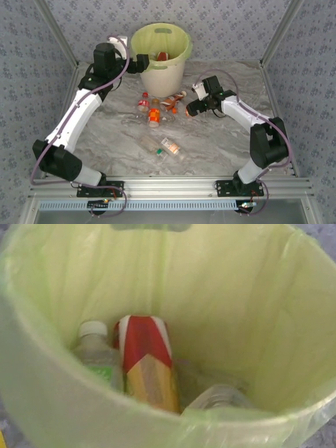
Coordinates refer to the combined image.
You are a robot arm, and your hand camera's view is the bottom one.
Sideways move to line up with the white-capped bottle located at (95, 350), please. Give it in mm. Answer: 88 left
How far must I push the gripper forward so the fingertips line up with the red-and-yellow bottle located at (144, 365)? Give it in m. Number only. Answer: 0.252
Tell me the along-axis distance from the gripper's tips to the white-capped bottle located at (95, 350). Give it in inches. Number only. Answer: 10.2
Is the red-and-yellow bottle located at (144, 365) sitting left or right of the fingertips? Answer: left
